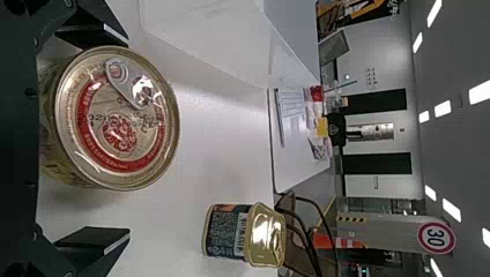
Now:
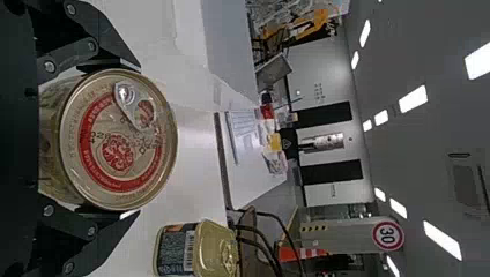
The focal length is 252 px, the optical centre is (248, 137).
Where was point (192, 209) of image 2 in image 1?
[240, 189]
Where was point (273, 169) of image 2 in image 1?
[318, 154]
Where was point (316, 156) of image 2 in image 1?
[361, 145]
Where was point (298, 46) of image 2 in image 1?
[354, 26]
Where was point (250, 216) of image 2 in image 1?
[289, 200]
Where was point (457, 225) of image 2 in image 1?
out of view
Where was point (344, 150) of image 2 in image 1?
[394, 142]
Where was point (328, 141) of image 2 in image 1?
[376, 130]
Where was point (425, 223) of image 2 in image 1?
[484, 230]
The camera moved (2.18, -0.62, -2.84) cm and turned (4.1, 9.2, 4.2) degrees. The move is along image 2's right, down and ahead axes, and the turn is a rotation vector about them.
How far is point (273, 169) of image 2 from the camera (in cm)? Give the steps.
In image 1: (318, 154)
Lens distortion: small
Corrected for the turn = (318, 154) rotated by (-4.1, -9.2, -4.2) degrees = (278, 168)
Disparity in x = 278 − 273 = 5 px, too small to triangulate
Estimated depth ≈ 136.2 cm
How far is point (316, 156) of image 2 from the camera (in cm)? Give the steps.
In image 1: (361, 145)
Lens distortion: small
Corrected for the turn = (361, 145) rotated by (-4.1, -9.2, -4.2) degrees = (317, 156)
Disparity in x = 317 − 316 = 1 px, too small to triangulate
Estimated depth ≈ 737.5 cm
